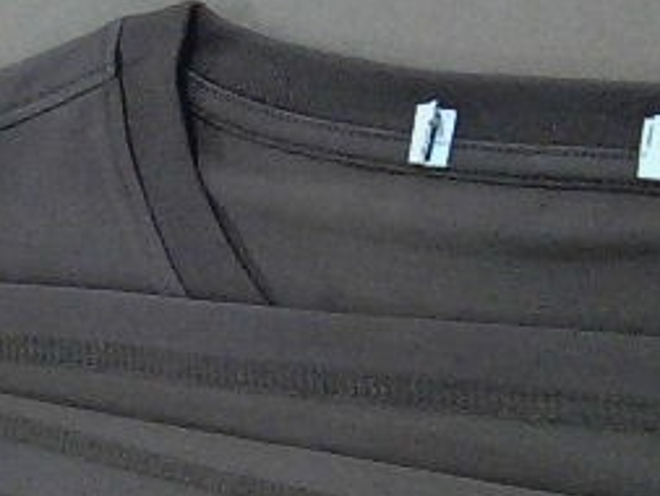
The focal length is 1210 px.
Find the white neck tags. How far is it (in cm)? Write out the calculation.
Pixel: (431, 131)
Opposite edges: (427, 166), (437, 99)
Size in the image = sqrt((437 - 427)**2 + (166 - 99)**2) = 68 px
Actual size ~ 1.5 cm
Distance from the camera = focal length * actual size / size in the image = 1210 * 1.5 / 68 = 26.7 cm
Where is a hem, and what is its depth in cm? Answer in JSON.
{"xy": [413, 405], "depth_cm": 28.2}
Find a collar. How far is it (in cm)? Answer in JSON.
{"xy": [546, 121], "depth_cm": 26.3}
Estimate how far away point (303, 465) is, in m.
0.295
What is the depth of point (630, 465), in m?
0.266
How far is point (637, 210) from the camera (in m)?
0.259
